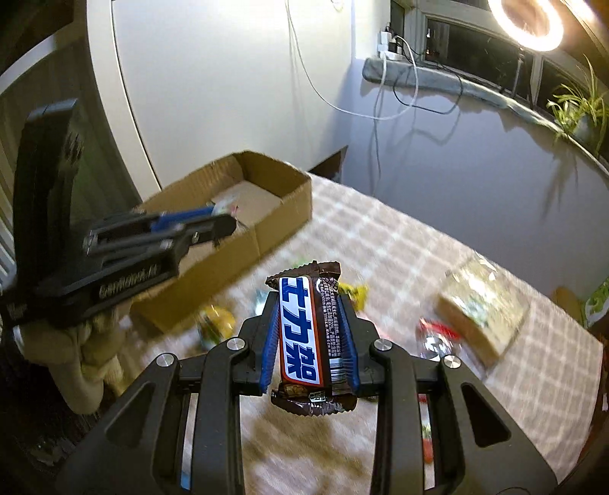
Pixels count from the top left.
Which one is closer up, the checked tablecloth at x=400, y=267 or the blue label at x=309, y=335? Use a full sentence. In the depth comparison of the checked tablecloth at x=400, y=267 and the blue label at x=309, y=335, the closer one is the blue label.
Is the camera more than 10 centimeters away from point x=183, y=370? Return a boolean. False
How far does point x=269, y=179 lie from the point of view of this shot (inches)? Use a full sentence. Point x=269, y=179 has a depth from the camera of 14.1 inches.
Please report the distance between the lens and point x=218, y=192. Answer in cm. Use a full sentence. Point x=218, y=192 has a depth from the camera of 37.0 centimeters.
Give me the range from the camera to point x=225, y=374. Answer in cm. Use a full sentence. The range from the camera to point x=225, y=374 is 6.1 centimeters.
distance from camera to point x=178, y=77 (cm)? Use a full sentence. Measured from the camera, point x=178, y=77 is 25.7 centimeters away.
